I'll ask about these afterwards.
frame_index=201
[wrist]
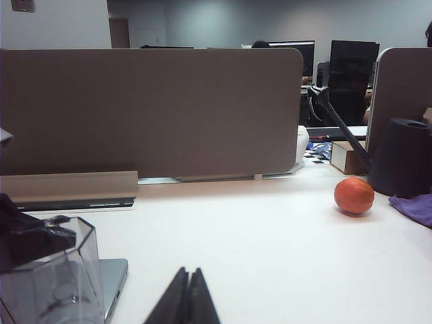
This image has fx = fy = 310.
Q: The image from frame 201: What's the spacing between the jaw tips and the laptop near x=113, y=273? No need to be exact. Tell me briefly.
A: 0.38 metres, roughly.
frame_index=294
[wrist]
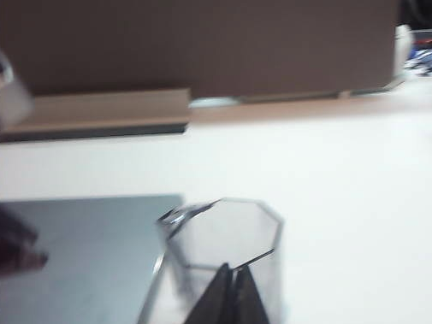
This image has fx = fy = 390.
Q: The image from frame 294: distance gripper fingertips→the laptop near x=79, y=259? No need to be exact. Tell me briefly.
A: 0.34 metres in a straight line.
